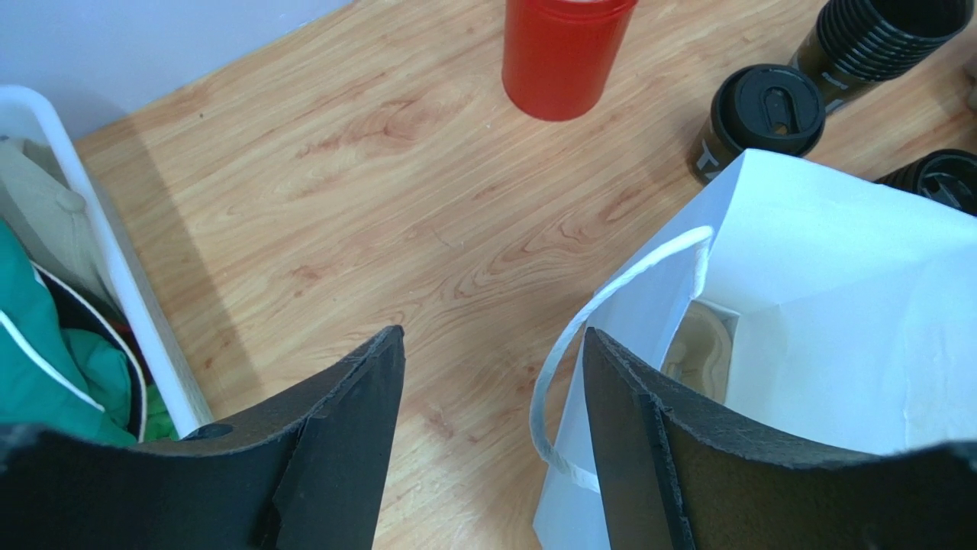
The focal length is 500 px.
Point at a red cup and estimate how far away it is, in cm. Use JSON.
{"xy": [568, 51], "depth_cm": 39.5}
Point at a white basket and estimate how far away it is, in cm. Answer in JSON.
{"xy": [114, 261], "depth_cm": 34.4}
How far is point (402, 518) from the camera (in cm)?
40.8
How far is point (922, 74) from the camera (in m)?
0.519
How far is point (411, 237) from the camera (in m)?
0.465
